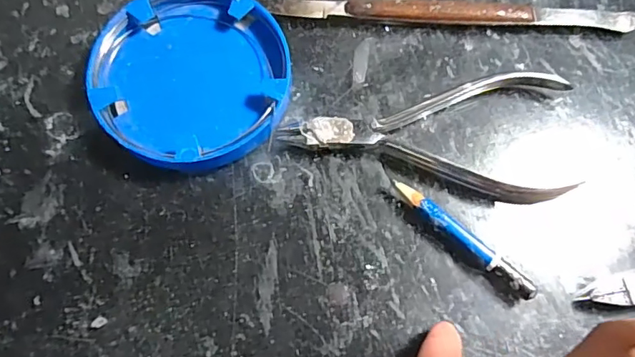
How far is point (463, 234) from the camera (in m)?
0.200
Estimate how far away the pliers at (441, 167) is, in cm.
21.7
